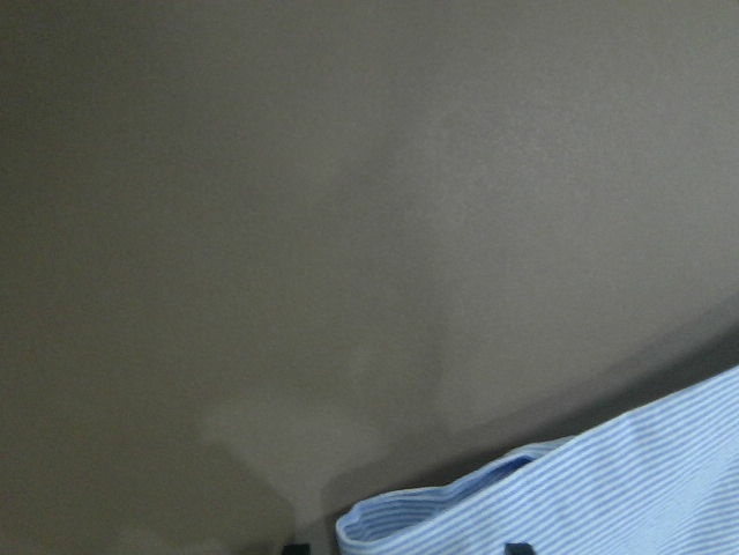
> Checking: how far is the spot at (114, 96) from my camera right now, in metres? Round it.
0.13 metres
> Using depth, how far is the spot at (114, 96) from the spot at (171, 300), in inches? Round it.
2 inches
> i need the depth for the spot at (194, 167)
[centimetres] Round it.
13 centimetres
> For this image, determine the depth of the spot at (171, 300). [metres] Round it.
0.14 metres
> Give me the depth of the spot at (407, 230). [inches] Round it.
6 inches
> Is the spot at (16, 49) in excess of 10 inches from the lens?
no
